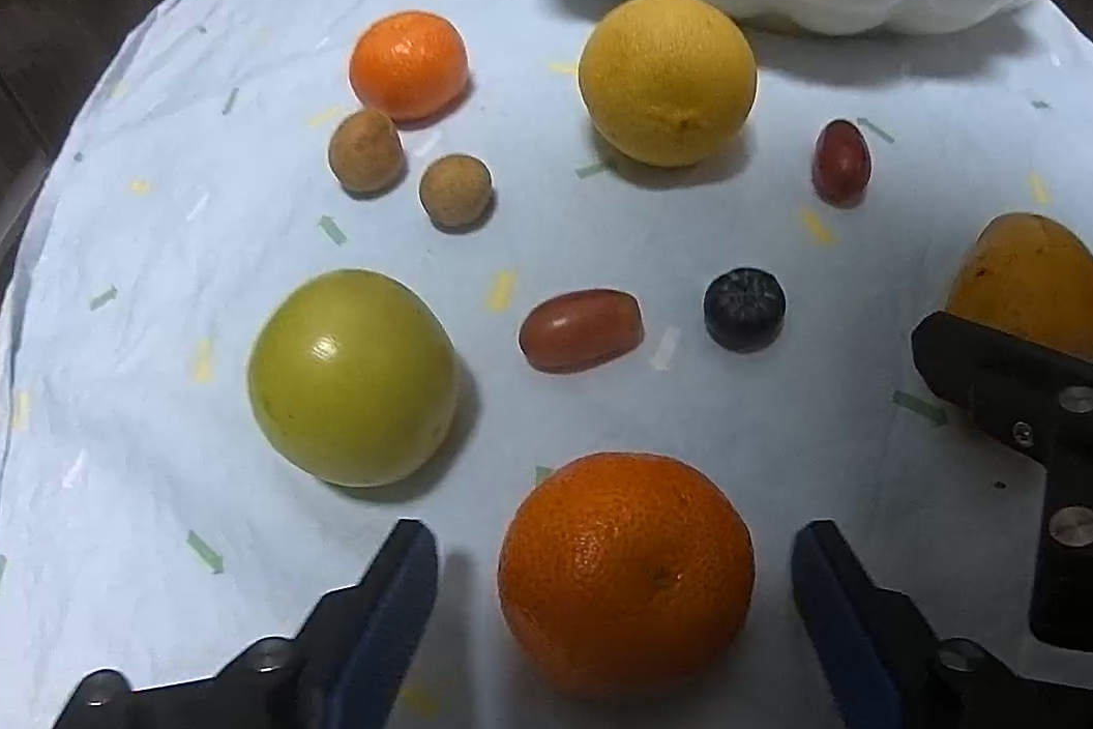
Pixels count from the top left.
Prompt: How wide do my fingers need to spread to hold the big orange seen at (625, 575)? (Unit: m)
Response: 0.044

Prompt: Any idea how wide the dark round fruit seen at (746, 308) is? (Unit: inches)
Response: 0.8

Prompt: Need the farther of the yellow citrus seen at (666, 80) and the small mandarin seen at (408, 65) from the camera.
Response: small mandarin

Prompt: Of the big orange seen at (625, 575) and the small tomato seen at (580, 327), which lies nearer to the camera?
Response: big orange

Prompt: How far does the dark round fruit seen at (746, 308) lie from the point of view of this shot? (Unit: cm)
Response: 15.5

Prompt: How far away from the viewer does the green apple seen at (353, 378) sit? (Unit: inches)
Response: 4.6

